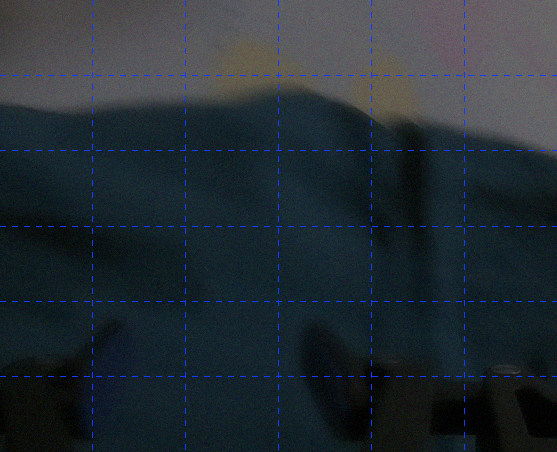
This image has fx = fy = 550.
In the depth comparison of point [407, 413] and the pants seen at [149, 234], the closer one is point [407, 413].
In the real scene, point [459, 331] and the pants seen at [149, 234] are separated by 149 millimeters, point to point.
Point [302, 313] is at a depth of 228 millimeters.
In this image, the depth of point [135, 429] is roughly 185 millimeters.
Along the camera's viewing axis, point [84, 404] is 90 millimeters out.
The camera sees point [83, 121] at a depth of 232 millimeters.
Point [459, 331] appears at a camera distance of 248 millimeters.
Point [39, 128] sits 224 millimeters from the camera.
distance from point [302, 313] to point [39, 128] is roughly 140 millimeters
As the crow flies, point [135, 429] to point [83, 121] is 135 millimeters.
